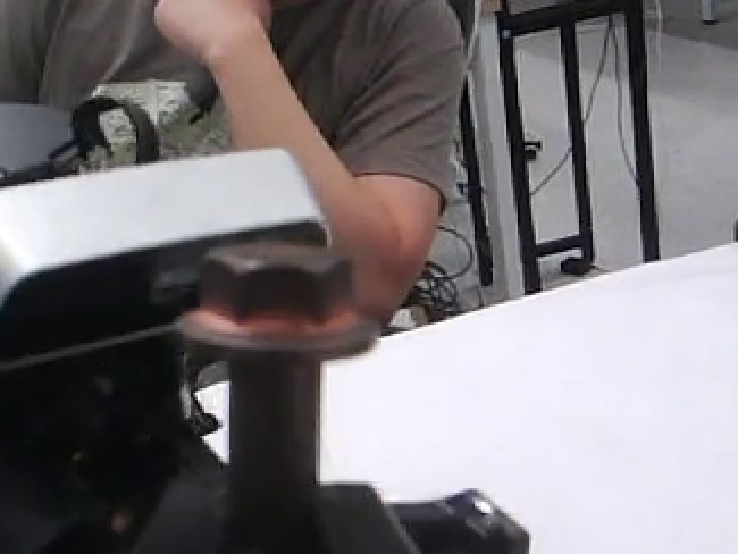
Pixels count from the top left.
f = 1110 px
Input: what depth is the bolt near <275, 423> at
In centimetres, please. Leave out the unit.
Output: 10.7
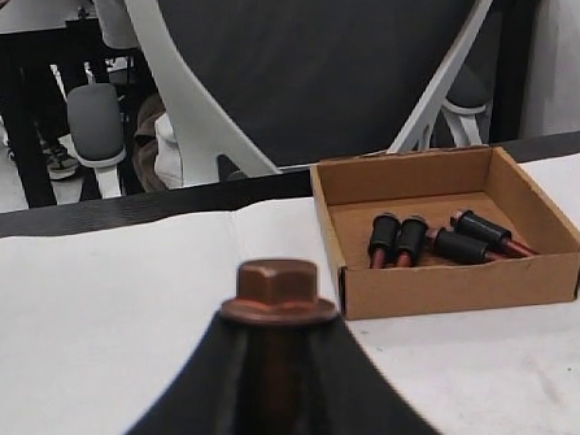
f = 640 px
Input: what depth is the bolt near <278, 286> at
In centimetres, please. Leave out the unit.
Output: 11.2
